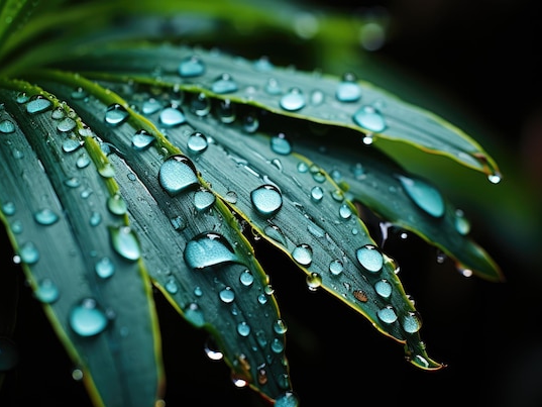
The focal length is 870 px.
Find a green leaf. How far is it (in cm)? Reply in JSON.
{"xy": [290, 97], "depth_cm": 15.5}
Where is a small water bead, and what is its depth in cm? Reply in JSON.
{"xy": [208, 250], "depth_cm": 12.6}
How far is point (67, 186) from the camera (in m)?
0.123
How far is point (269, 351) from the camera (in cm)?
12.4
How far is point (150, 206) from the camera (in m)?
0.128
